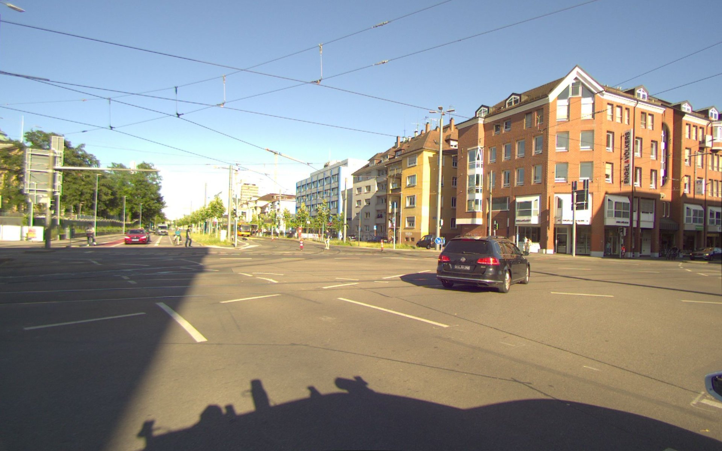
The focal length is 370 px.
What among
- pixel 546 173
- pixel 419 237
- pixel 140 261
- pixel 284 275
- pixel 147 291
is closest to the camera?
pixel 147 291

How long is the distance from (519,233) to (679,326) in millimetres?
47161

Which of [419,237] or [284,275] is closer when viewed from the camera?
[284,275]

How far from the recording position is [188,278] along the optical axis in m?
10.0

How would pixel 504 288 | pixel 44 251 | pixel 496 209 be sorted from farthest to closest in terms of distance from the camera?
pixel 496 209, pixel 44 251, pixel 504 288

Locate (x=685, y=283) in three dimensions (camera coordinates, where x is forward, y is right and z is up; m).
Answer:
(13.09, 11.37, -1.87)

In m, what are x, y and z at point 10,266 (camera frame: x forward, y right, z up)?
(11.04, -10.54, -1.10)

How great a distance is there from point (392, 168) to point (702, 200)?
43381mm

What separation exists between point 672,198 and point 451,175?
29.1 meters

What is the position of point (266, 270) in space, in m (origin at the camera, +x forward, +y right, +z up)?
(12.79, -3.37, -1.38)

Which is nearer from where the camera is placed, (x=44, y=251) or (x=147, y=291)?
(x=147, y=291)

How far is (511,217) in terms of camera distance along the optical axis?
148 ft

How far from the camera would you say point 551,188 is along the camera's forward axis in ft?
134

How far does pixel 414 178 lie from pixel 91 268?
52425 millimetres

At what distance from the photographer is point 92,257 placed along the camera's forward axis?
14.9m

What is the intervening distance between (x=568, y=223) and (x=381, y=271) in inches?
1471

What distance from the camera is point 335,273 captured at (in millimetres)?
12320

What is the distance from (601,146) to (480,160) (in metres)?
13.9

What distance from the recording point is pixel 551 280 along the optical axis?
41.0 feet

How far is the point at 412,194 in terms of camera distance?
61132 millimetres

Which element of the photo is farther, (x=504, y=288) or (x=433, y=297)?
(x=504, y=288)

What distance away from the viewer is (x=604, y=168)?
4038 cm

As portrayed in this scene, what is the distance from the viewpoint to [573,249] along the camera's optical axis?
43.6 metres
